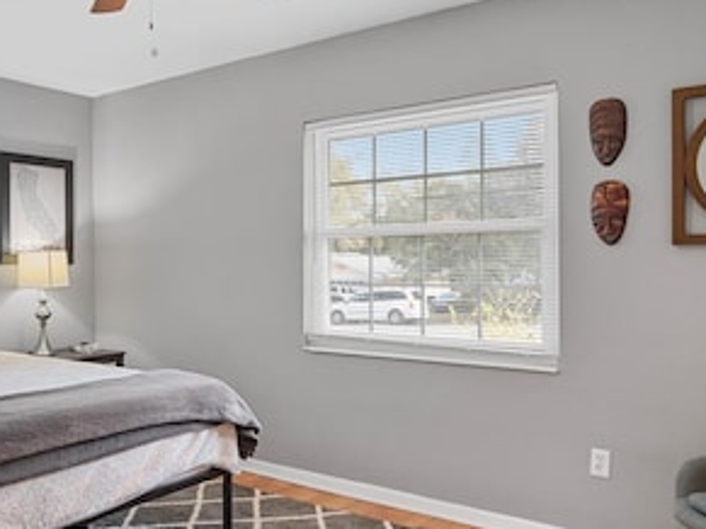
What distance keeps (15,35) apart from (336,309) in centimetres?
225

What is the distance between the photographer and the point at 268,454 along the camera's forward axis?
4.18 meters

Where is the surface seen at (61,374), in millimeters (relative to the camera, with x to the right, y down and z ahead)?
(-1336, 508, 3106)

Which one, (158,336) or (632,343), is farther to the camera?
(158,336)

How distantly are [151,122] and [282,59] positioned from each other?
1077mm

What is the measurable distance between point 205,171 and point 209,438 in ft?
6.55

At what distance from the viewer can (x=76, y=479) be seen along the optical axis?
2343mm

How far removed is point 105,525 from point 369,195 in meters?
2.14

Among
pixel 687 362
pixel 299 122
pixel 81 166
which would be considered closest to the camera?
pixel 687 362

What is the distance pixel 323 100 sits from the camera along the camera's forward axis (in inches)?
157

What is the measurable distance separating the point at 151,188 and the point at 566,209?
257 cm

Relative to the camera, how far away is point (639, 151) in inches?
128

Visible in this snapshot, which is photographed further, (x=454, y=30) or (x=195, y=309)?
(x=195, y=309)

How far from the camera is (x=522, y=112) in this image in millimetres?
3525

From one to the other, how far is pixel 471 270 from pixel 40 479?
222 centimetres

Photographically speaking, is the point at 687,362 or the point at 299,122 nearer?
the point at 687,362

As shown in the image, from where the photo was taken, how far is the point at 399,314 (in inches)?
152

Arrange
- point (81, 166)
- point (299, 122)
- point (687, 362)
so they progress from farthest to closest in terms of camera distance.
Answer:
point (81, 166)
point (299, 122)
point (687, 362)

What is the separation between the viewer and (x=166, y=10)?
11.1 ft

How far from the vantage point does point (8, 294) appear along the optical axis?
432 cm

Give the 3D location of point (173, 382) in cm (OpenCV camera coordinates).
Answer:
(-76, 49, 293)

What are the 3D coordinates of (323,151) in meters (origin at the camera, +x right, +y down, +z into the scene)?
(-0.19, -0.62, 4.07)

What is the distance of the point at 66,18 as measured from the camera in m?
3.33
